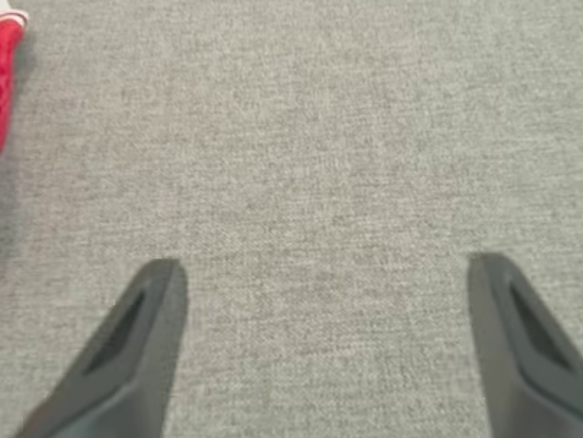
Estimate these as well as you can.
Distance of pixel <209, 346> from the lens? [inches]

6.3 inches

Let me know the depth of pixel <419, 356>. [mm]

156 millimeters

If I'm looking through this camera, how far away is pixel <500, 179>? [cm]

18.8 centimeters

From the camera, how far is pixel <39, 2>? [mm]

268 millimeters

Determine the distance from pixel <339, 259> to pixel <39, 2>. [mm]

169 millimeters

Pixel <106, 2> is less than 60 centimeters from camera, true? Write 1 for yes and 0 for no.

1

